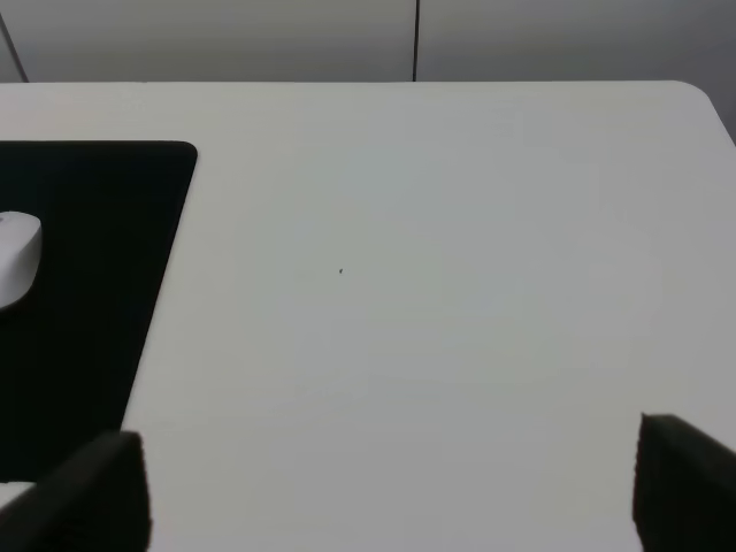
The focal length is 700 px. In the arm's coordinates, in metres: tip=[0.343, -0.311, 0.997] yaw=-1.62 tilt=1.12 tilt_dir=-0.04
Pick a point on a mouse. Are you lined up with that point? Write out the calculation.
Mouse: pixel (17, 259)
Going straight down, the gripper lands: below the picture
Error right in the picture ≈ -0.233 m
Error up in the picture ≈ 0.271 m
Picture right, in the arm's axes = (cos(yaw), sin(yaw)) = (cos(-1.62), sin(-1.62)) = (-0.049, -0.999)
Picture up, in the arm's axes = (-sin(yaw), cos(yaw)) = (0.999, -0.049)
Move = error right * picture right + error up * picture up = -0.233 * (-0.049, -0.999) + 0.271 * (0.999, -0.049) = (0.282, 0.219) m
Goal = tip + move = (0.343, -0.311) + (0.282, 0.219) = (0.625, -0.092) m
Distance to move = sqrt(0.282^2 + 0.219^2) = 0.357 m
Lined up (within 0.02 m)? 0.357 >= 0.02, so no
